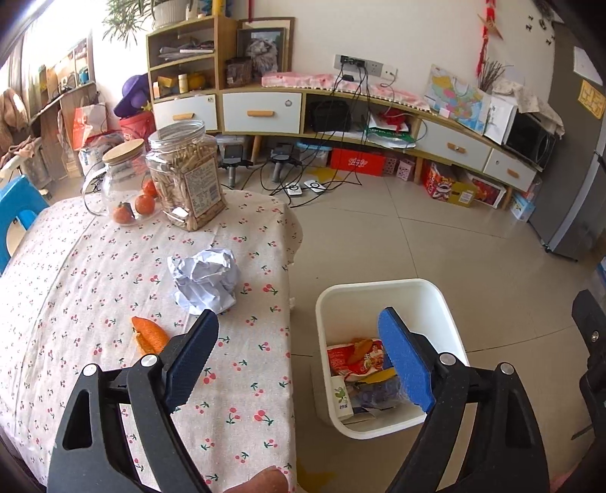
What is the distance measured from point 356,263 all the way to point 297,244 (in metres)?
0.28

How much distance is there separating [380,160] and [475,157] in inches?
21.85

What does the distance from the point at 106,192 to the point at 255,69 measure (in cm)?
108.9

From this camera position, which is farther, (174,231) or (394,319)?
(174,231)

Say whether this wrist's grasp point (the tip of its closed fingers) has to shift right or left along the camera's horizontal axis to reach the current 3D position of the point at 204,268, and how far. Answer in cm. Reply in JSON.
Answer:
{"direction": "left", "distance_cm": 8.3}

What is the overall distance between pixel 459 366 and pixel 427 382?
1.5 centimetres

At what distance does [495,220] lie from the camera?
3.312 feet

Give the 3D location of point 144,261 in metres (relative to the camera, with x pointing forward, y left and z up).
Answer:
(0.288, 0.224, -0.015)

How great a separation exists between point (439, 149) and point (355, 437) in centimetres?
120.8

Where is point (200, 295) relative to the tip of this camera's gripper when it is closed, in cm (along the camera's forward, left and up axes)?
(9.9, 10.3, -1.3)

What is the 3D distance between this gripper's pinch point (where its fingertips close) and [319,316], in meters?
0.18

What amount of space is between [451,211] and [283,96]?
0.98 metres

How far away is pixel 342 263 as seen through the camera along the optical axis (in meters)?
0.73

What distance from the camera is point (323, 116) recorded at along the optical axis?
0.94m

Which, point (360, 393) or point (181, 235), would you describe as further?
point (360, 393)

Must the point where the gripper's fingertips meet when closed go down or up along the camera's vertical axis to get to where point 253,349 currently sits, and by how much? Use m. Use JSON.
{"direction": "down", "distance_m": 0.068}

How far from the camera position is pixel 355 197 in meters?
0.98

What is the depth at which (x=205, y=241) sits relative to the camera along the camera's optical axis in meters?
0.32

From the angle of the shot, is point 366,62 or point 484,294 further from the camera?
point 366,62

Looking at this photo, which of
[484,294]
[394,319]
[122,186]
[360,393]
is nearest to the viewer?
[394,319]

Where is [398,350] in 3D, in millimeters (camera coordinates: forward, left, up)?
(86, -42, -42)

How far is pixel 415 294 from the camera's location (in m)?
0.37

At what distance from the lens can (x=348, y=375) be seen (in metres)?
0.41

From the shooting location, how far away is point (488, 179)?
39.71 inches

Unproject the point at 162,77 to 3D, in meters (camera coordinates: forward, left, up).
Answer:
(0.772, 0.678, 0.865)

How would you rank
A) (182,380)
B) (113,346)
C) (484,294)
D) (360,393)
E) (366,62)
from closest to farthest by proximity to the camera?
(182,380) → (113,346) → (360,393) → (484,294) → (366,62)

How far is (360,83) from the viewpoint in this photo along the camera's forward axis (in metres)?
0.83
